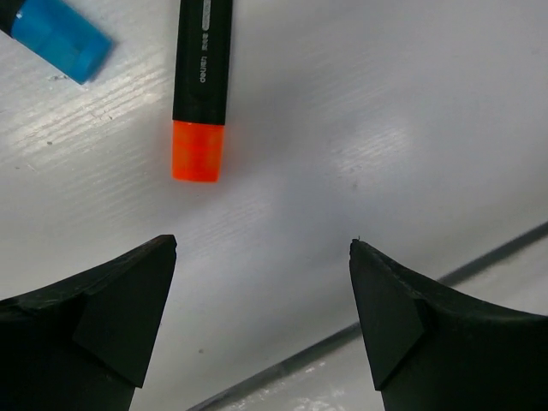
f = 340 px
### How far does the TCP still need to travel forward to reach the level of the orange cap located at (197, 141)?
Close to 5.6 cm.

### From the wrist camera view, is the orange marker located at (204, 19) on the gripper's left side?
Yep

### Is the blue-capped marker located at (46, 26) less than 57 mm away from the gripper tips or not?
Nope

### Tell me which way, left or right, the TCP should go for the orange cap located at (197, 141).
Left, no doubt.

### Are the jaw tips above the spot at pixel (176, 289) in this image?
Yep.

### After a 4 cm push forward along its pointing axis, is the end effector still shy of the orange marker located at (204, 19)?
Yep

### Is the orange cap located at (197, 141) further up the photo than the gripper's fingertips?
Yep.

